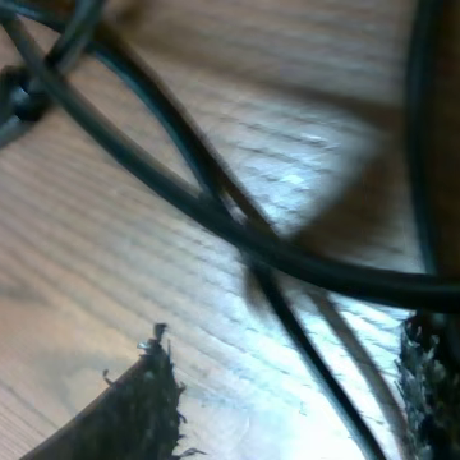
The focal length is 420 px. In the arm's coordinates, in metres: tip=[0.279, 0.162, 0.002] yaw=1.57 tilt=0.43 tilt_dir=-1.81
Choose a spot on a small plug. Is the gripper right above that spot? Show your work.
Small plug: pixel (8, 107)
Going straight down, the gripper lands at: (301, 342)
Error right in the picture ~ -0.084 m
Error up in the picture ~ 0.058 m
Picture right, in the arm's axes = (cos(yaw), sin(yaw)) = (cos(1.57), sin(1.57)) = (0.001, 1.000)
Picture up, in the arm's axes = (-sin(yaw), cos(yaw)) = (-1.000, 0.001)
Move = error right * picture right + error up * picture up = -0.084 * (0.001, 1.000) + 0.058 * (-1.000, 0.001) = (-0.058, -0.084) m
New position = tip + move = (0.279, 0.162) + (-0.058, -0.084) = (0.221, 0.078) m
Length of the move = sqrt((-0.058)**2 + (-0.084)**2) = 0.102 m
Lined up (within 0.02 m)? 0.102 >= 0.02, so no
